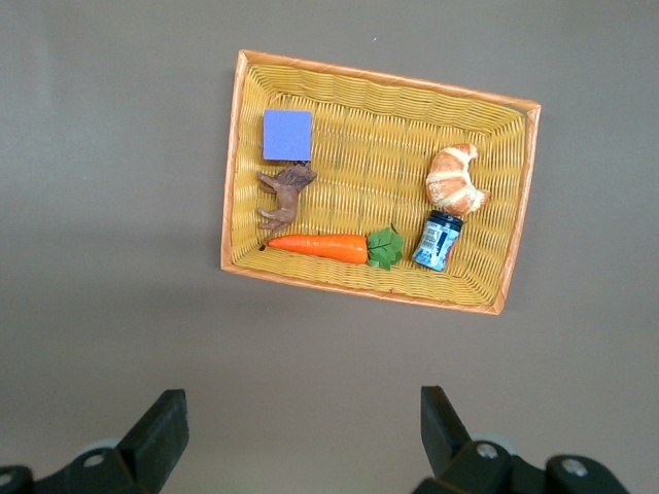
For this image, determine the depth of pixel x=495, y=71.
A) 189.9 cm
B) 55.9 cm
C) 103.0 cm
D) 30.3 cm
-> B) 55.9 cm
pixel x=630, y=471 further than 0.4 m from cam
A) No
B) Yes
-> B) Yes
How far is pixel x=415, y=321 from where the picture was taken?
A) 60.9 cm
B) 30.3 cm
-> A) 60.9 cm
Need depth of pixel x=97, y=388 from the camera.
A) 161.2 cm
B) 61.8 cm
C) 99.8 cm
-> B) 61.8 cm
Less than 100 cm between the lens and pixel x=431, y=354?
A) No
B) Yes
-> B) Yes
